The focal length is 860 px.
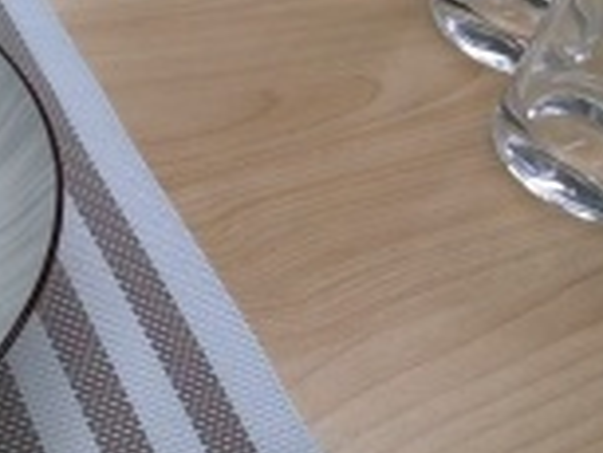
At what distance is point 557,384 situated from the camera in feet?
0.776

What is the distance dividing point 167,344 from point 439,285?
3.32 inches

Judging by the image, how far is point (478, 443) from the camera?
21.5 centimetres

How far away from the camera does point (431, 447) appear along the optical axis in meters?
0.209

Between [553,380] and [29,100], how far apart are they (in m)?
0.155

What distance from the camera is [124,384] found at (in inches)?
7.62

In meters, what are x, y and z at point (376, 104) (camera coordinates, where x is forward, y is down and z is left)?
(0.299, -0.041, -0.024)

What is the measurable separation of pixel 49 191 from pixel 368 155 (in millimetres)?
122

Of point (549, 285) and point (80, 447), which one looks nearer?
point (80, 447)

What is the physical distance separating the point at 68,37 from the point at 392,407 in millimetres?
157

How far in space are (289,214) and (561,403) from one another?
0.089 m

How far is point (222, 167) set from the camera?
255 mm

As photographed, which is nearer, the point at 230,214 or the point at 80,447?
the point at 80,447

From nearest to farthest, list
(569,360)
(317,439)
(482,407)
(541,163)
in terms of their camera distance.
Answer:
(317,439), (482,407), (569,360), (541,163)

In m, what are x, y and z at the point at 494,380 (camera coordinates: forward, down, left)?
(0.230, 0.041, -0.050)

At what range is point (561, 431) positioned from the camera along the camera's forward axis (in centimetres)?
22.5

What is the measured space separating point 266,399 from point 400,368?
0.039m

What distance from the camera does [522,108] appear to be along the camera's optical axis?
0.288 metres

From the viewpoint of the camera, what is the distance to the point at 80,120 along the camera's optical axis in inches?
9.84

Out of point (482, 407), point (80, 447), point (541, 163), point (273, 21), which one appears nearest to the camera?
point (80, 447)

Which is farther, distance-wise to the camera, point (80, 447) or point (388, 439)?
point (388, 439)

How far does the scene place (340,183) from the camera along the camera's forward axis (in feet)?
0.873

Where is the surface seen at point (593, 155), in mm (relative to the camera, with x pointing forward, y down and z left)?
(276, -21, -88)
